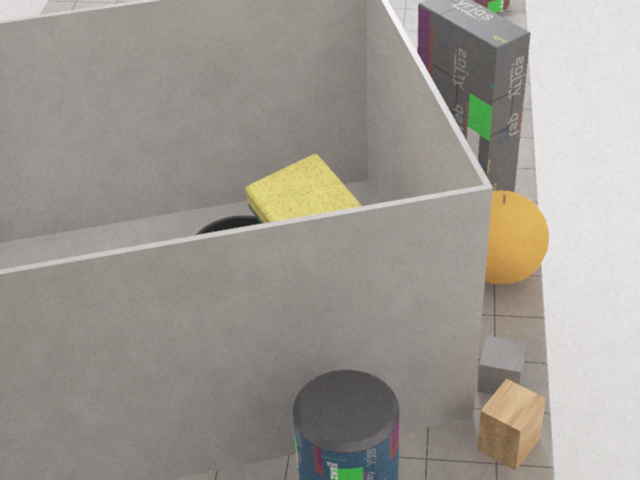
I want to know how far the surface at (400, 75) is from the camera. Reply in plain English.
That's 32.5 inches.
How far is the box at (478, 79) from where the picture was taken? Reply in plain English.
About 34.7 inches.
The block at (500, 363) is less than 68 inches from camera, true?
Yes.
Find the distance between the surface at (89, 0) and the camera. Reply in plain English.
The camera is 51.8 inches from the surface at (89, 0).
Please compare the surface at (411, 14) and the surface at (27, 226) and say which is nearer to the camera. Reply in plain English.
It's the surface at (27, 226).
